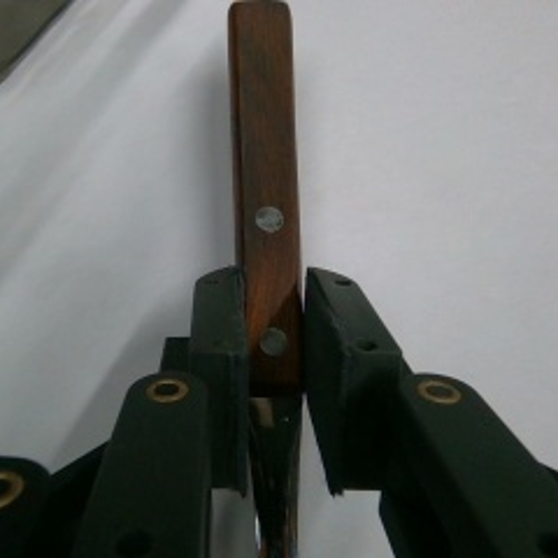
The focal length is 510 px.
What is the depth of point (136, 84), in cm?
14.3
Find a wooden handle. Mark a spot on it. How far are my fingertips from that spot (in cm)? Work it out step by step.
Where the fingertips would meet: pixel (271, 312), depth ≈ 11.4 cm
Wooden handle: pixel (259, 29), depth ≈ 10.4 cm
Forward = object depth − fingertip depth = 10.4 − 11.4 = -1.0 cm
Right of the fingertips ≈ -0.3 cm
Down from the fingertips ≈ -5.9 cm
Distance = √(forward² + right² + down²) = √((-1.0)² + (-0.3)² + (-5.9)²) = 6.0 cm
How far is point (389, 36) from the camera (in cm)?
15.6
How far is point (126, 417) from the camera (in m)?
0.063
